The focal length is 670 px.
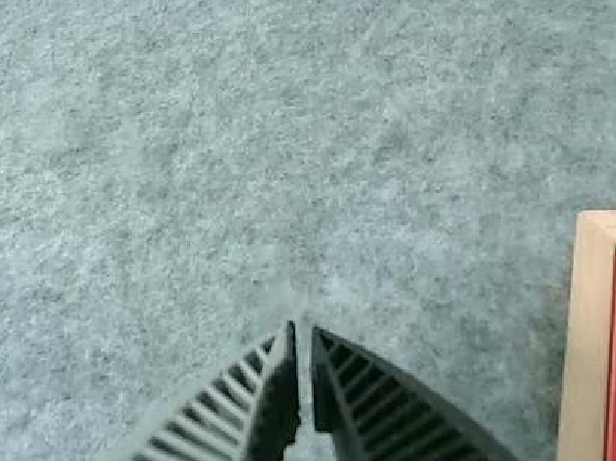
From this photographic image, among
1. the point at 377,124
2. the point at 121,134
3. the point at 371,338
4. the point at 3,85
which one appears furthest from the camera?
the point at 3,85

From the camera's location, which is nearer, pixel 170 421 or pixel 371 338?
pixel 170 421

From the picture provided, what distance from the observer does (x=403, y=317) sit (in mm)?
165

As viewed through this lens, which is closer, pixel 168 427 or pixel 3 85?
pixel 168 427

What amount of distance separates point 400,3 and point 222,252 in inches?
3.76

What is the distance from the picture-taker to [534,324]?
15.2 cm

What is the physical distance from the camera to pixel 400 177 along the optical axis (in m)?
0.18

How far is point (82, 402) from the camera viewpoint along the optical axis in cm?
19.2

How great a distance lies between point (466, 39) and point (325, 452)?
0.400 ft

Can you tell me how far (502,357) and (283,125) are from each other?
0.322ft

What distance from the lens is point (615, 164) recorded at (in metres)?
0.16

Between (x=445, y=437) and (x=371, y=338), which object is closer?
(x=445, y=437)

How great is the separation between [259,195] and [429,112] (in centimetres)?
5.5

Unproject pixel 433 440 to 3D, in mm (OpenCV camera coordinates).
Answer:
(17, 29, 92)

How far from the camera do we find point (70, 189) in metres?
0.23

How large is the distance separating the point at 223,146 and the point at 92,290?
59mm

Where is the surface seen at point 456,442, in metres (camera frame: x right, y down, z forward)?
(0.020, 0.029, 0.090)

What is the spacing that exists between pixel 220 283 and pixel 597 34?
12.4 cm

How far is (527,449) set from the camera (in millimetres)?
141

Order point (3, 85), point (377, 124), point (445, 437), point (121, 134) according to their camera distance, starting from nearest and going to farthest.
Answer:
point (445, 437) → point (377, 124) → point (121, 134) → point (3, 85)

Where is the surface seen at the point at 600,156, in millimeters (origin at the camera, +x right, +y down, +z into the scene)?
(73, -18, 162)

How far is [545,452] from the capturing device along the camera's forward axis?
0.458 ft

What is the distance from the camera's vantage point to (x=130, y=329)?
19.7 centimetres
